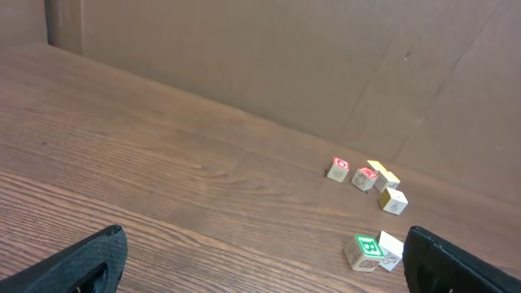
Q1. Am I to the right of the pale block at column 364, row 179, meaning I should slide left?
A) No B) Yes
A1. A) No

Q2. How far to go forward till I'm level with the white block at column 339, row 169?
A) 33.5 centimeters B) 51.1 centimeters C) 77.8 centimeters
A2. A) 33.5 centimeters

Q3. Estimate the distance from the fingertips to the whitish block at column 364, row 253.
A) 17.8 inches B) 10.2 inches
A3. B) 10.2 inches

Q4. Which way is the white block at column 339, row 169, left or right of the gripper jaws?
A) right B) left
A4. A) right

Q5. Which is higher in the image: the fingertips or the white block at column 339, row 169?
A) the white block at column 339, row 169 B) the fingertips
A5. A) the white block at column 339, row 169

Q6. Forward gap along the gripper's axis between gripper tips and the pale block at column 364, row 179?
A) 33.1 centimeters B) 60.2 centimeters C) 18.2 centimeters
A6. A) 33.1 centimeters

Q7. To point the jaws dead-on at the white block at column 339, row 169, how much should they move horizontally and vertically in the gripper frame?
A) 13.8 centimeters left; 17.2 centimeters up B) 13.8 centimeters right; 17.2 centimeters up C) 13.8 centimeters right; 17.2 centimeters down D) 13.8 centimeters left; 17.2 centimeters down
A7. C) 13.8 centimeters right; 17.2 centimeters down

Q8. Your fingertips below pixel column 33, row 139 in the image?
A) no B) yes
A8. B) yes

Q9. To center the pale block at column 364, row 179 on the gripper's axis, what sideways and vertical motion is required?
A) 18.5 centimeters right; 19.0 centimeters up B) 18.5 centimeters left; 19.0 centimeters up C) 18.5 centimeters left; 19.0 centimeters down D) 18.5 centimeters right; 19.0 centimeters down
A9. D) 18.5 centimeters right; 19.0 centimeters down

